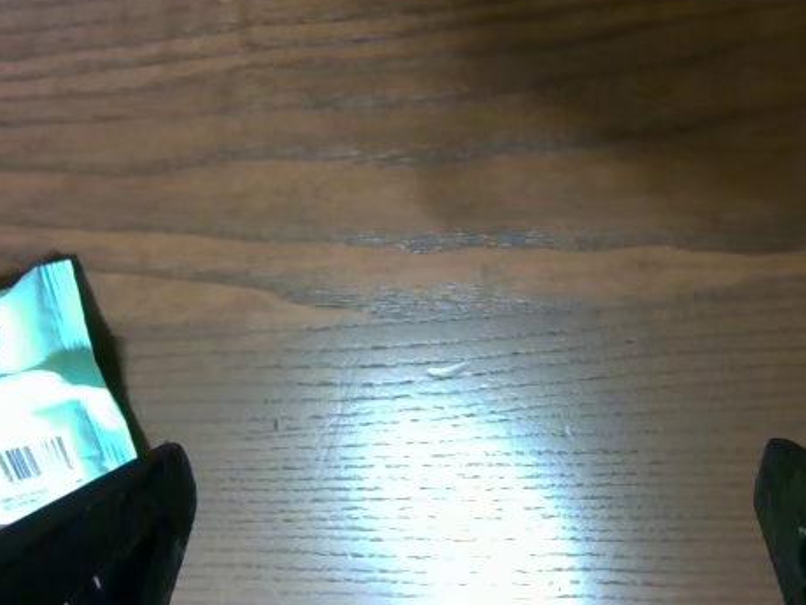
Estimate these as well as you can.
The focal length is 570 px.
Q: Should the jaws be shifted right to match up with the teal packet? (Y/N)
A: N
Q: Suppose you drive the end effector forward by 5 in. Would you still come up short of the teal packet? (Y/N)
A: N
